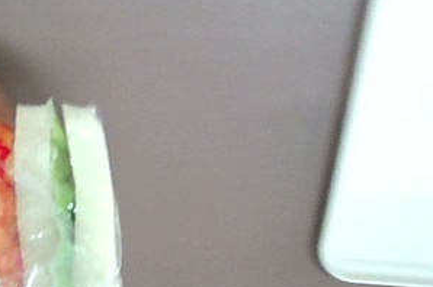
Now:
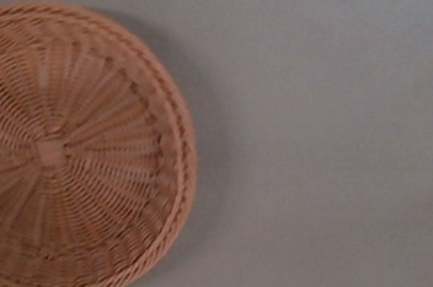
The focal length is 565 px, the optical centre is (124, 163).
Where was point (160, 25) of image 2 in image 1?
out of view
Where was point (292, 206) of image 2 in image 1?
[145, 246]
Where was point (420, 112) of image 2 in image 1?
[283, 146]
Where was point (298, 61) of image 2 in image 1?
[153, 83]
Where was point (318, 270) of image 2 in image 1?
out of view
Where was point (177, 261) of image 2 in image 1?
out of view
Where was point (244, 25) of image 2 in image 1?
[93, 37]
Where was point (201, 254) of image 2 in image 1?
out of view
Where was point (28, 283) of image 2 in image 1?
out of view
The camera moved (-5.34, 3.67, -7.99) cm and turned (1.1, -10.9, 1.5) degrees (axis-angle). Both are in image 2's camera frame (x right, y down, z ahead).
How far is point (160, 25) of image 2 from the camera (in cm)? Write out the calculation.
Same point in image 1: out of view, so can't triangulate
Depth ~ 53.1 cm
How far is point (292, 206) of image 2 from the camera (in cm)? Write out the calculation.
Same point in image 1: (145, 246)
Lens distortion: small
Corrected for the turn = (145, 246) rotated by (-1.1, 10.9, -1.5) degrees = (257, 257)
Parallax in y = 257 - 206 = 51 px
Pixels from centre = 257 - 163 = 94 px
Depth = (focal length * move down - pixels from centre * move ahead) / parallax = (565 * 3.67 - 94 * (-7.99)) / 51 = (2073.55 - (-751.06)) / 51 = 2824.61 / 51 = 55.4 cm
